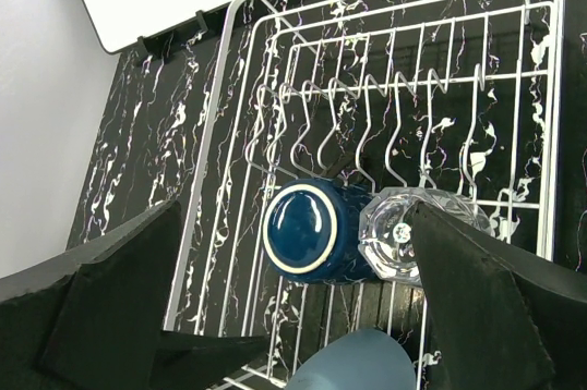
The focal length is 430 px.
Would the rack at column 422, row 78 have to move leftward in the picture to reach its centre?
yes
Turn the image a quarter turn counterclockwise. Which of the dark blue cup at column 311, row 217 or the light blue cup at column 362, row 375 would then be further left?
the dark blue cup
